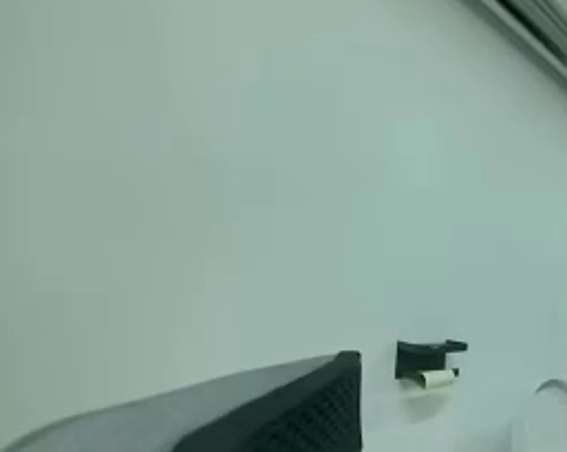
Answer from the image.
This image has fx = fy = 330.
Distance of point (316, 168) from the lens? (in centimeters)
84.7

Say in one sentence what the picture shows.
A small black object with a pale yellowish piece on it is seen against a plain pale surface, with a grey and black textured part in the foreground.

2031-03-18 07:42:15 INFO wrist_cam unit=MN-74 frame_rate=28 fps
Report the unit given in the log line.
The unit in the log line is MN-74.

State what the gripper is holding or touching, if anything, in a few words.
Nothing that can be seen.

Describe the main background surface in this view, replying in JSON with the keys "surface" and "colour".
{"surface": "plain, smooth surface", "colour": "pale greenish white"}

what's the real distance the holder at (433, 358) to point (195, 256)
(in centimeters)
60.8

Estimate how far from the lens the holder at (433, 358) is. (in centimeters)
78.2

